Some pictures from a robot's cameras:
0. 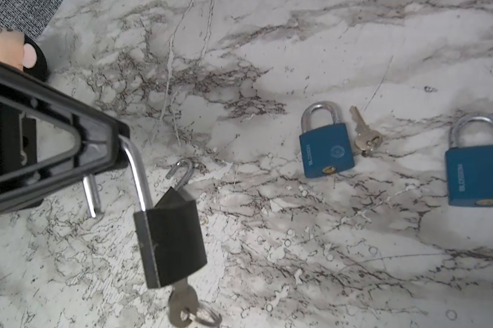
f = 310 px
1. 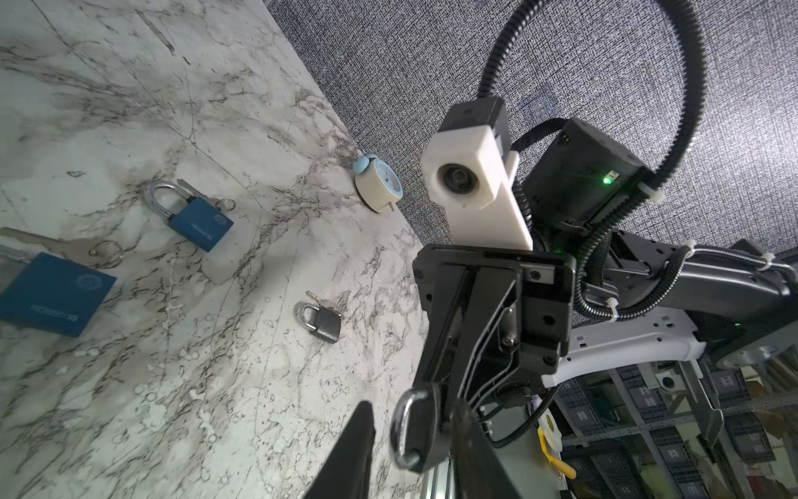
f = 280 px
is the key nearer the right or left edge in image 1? left
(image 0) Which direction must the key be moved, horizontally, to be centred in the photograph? left
